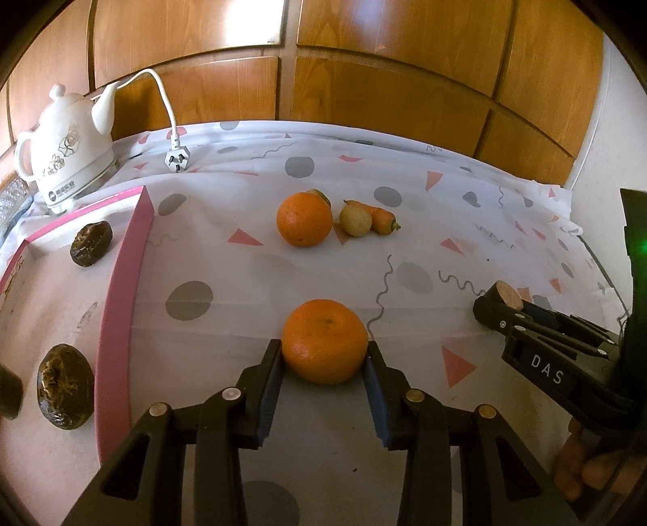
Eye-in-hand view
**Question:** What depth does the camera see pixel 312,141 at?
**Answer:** Roughly 31.8 cm.

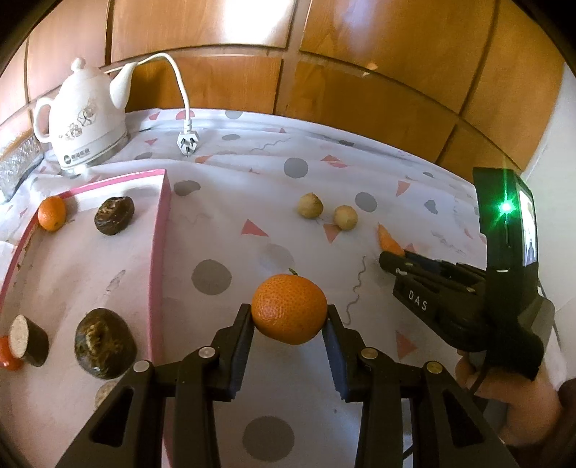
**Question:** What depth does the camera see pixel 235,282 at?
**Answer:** Roughly 16.0 cm.

